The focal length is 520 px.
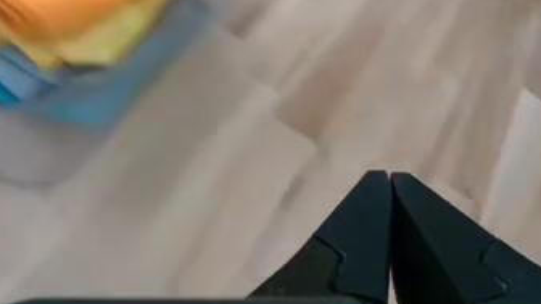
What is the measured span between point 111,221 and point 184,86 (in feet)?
0.344

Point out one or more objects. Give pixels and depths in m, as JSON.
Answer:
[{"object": "yellow microfiber towel", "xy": [113, 31], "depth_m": 0.333}]

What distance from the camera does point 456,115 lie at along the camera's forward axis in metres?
0.416

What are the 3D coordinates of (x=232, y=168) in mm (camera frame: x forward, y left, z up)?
(352, 23, -10)

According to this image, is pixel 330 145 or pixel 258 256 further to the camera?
pixel 330 145

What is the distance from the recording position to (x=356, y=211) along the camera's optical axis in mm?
83

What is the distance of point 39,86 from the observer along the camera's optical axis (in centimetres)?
32.5

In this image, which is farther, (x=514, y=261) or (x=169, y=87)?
(x=169, y=87)

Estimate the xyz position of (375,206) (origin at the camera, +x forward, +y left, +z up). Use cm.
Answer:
(8.5, -1.7, -0.9)

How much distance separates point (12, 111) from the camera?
1.106ft

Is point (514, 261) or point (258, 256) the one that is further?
point (258, 256)

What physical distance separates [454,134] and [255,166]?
167 millimetres

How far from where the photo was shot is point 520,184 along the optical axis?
0.396 meters

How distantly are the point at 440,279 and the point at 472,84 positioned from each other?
408 mm

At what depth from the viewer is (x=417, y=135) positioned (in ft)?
1.302

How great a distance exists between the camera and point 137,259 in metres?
0.314

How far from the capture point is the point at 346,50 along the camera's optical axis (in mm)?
423

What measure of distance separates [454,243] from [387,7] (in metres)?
0.422
